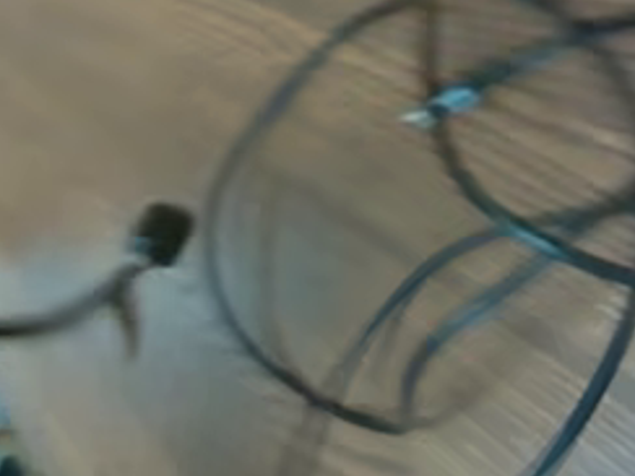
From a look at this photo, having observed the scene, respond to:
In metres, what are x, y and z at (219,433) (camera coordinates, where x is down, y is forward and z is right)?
(0.113, 0.484, -0.057)

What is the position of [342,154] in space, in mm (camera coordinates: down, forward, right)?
(-39, 405, 10)

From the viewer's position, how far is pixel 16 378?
71.5 cm

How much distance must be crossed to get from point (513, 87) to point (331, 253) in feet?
0.39

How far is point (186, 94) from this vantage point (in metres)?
0.50

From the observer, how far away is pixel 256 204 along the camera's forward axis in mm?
455

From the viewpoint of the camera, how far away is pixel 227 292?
1.558 ft

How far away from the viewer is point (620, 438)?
1.008 ft

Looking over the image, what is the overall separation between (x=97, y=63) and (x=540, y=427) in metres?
0.40

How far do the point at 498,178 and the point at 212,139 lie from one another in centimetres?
19.3

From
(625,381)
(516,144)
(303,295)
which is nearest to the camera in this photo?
(625,381)

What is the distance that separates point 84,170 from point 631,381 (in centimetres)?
42.1

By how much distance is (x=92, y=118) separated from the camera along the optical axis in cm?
59.4

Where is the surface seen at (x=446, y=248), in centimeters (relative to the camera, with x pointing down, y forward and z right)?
(0.5, 36.2, 5.1)

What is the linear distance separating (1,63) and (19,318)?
8.93 inches

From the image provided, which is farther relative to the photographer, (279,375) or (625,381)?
(279,375)

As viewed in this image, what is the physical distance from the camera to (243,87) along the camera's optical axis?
46.1cm

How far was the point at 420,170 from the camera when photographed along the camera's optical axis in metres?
0.37

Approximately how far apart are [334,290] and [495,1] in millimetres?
146

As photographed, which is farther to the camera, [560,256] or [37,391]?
[37,391]

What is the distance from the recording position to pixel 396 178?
381mm

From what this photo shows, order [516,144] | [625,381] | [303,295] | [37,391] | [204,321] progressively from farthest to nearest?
[37,391] > [204,321] > [303,295] > [516,144] > [625,381]

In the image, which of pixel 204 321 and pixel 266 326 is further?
pixel 204 321
